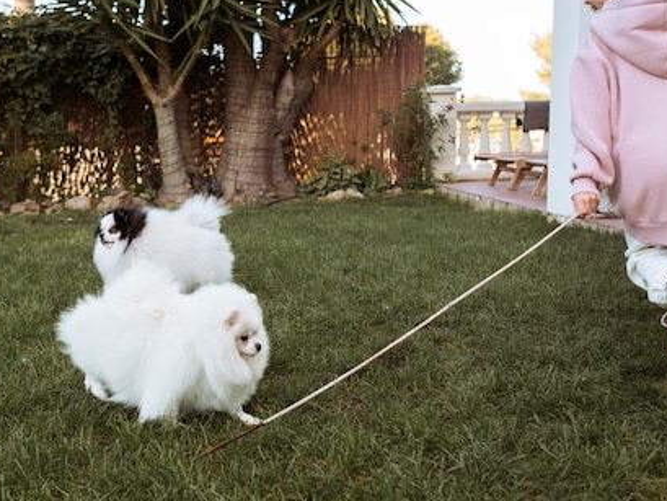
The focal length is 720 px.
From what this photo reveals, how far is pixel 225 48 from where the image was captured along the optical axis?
334 inches

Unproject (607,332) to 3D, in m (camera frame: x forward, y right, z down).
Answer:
(3.07, 1.19, 0.35)

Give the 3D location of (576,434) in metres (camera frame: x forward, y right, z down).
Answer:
(2.10, 0.72, 0.55)

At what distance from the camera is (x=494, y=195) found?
792 centimetres

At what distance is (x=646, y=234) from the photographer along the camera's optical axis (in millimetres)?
2477

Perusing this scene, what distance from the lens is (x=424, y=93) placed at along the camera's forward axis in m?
9.35

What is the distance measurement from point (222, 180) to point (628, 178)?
677 cm

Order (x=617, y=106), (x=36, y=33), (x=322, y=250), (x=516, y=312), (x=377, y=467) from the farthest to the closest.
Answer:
1. (x=36, y=33)
2. (x=322, y=250)
3. (x=516, y=312)
4. (x=617, y=106)
5. (x=377, y=467)

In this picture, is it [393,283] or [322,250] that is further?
[322,250]

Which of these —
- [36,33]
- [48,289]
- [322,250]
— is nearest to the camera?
[48,289]

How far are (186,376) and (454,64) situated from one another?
2737 cm

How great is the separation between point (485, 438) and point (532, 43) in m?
34.7

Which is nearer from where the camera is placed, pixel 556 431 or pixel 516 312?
pixel 556 431

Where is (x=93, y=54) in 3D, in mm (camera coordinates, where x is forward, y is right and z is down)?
(8477, -2797, -2289)

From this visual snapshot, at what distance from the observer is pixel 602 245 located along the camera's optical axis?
4.90 m

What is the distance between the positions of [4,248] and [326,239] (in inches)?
96.3

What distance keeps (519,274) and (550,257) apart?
0.58 metres

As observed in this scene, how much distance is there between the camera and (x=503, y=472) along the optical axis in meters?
1.94

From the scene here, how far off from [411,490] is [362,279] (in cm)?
243

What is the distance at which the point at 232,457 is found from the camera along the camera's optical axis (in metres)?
2.12

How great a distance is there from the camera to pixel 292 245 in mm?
5333

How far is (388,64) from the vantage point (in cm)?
938

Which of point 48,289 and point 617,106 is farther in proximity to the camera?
point 48,289
